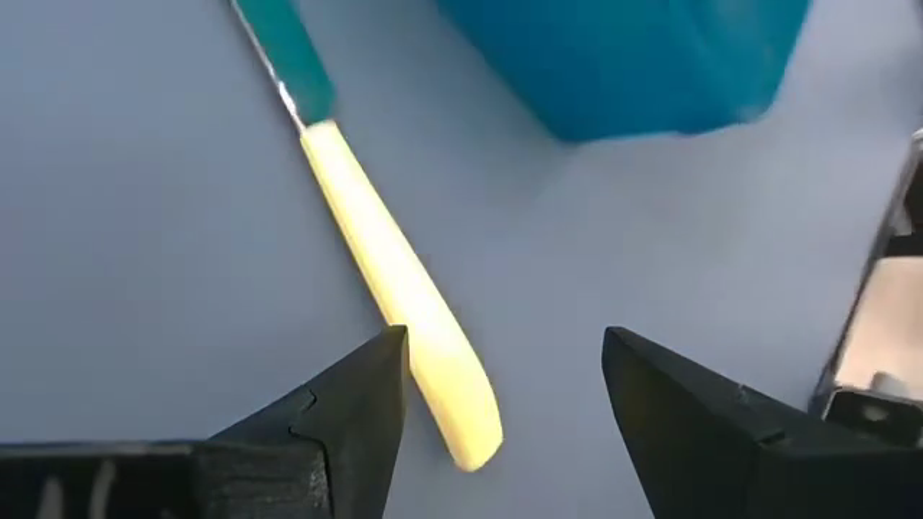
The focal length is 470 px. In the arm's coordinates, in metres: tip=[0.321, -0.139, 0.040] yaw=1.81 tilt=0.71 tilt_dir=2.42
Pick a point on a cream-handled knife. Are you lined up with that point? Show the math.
Cream-handled knife: at (397, 289)
Going straight down, the gripper lands at: (453, 336)
Gap right in the image ≈ -0.015 m
Gap up in the image ≈ 0.014 m
Image right, in the arm's axes = (cos(yaw), sin(yaw)) = (cos(1.81), sin(1.81)) = (-0.237, 0.972)
Image up, in the arm's axes = (-sin(yaw), cos(yaw)) = (-0.972, -0.237)
Move = gap right · image right + gap up · image up = -0.015 · (-0.237, 0.972) + 0.014 · (-0.972, -0.237) = (-0.010, -0.018) m
New position = tip + move = (0.321, -0.139) + (-0.010, -0.018) = (0.311, -0.157) m
Length of the move = √((-0.010)² + (-0.018)²) = 0.021 m
Lined up (within 0.02 m)? 0.021 ≥ 0.02, so no
